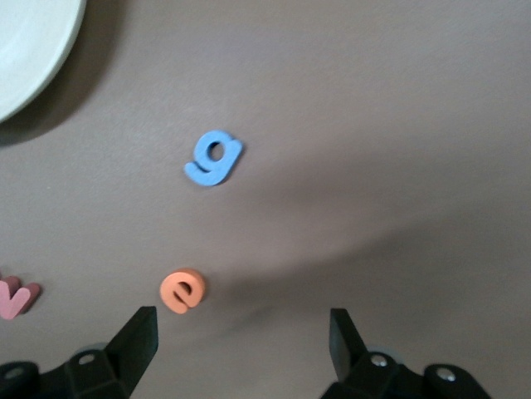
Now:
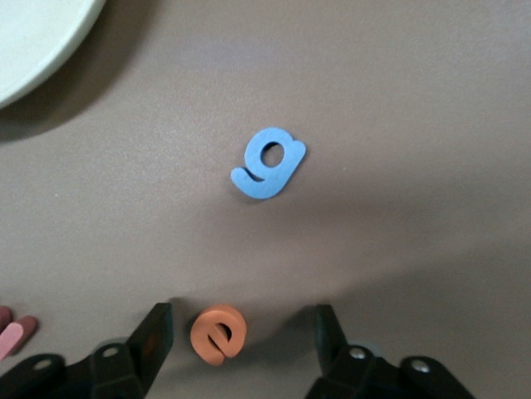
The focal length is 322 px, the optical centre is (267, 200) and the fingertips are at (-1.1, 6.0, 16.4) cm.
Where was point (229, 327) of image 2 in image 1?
[189, 284]
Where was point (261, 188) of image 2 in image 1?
[208, 177]
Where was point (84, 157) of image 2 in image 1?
[68, 157]
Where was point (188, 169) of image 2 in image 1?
[152, 164]
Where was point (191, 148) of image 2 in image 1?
[153, 147]
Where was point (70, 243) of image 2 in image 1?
[63, 225]
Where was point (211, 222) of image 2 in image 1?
[172, 205]
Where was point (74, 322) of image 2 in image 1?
[70, 287]
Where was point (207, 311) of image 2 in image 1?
[173, 273]
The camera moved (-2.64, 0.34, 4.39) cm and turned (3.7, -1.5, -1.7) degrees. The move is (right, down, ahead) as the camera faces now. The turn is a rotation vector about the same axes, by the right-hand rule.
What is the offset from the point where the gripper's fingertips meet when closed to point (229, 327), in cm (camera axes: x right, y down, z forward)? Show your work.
In image 1: (189, 284)
Lens distortion: small
With the camera's turn undone = (189, 284) rotated by (-3.7, 1.5, 1.7) degrees = (194, 304)
Parallax in x = 194 − 229 = -35 px
Pixels from centre = 194 − 267 = -73 px
Depth = (focal length × move right − pixels from centre × move ahead) / parallax = (322 × (-2.64) − (-73) × 4.39) / (-35) = (-850.08 − (-320.47)) / (-35) = -529.61 / (-35) = 15.1 cm
Right of the camera = (x − centre x) × depth / focal length = (229 − 267) × 15.1 / 322 = -1.8 cm
Down from the camera = (y − centre y) × depth / focal length = (327 − 200) × 15.1 / 322 = 6.0 cm
Offset = (right, down, depth) − fingertips = (-1.8, 6.0, 15.1) − (-1.1, 6.0, 16.4) = (-0.7, 0.0, -1.3) cm
Would the fingertips close on that exact spot? yes
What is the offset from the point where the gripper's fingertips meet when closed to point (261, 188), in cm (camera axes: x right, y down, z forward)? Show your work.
In image 1: (208, 177)
Lens distortion: small
With the camera's turn undone = (208, 177) rotated by (-3.7, 1.5, 1.7) degrees = (217, 196)
Parallax in x = 217 − 261 = -44 px
Pixels from centre = 217 − 267 = -50 px
Depth = (focal length × move right − pixels from centre × move ahead) / parallax = (322 × (-2.64) − (-50) × 4.39) / (-44) = (-850.08 − (-219.5)) / (-44) = -630.58 / (-44) = 14.3 cm
Right of the camera = (x − centre x) × depth / focal length = (261 − 267) × 14.3 / 322 = -0.3 cm
Down from the camera = (y − centre y) × depth / focal length = (188 − 200) × 14.3 / 322 = -0.5 cm
Offset = (right, down, depth) − fingertips = (-0.3, -0.5, 14.3) − (-1.1, 6.0, 16.4) = (0.8, -6.5, -2.1) cm
Would the fingertips close on that exact spot? no
